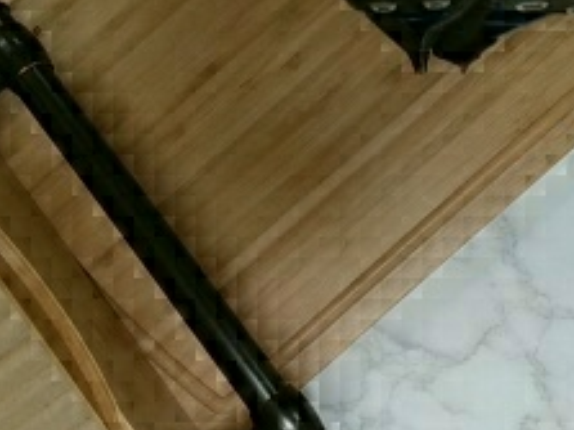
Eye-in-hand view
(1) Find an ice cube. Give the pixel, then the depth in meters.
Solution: This photo doesn't show any ice cube.
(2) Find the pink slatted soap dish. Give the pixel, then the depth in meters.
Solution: I can't answer that: there isn't a pink slatted soap dish in the photo.
(3) distance from camera to the spot at pixel x=557, y=248? I need it in meters.
Solution: Depth: 0.451 m.
(4) Is the long dark metal bar handle seen at x=135, y=238 less than 0.2 m out from the lens? True or false?
Solution: false
(5) i need the depth for the spot at pixel x=60, y=24
I need it in meters.
Solution: The camera is 0.472 m from the spot at pixel x=60, y=24.
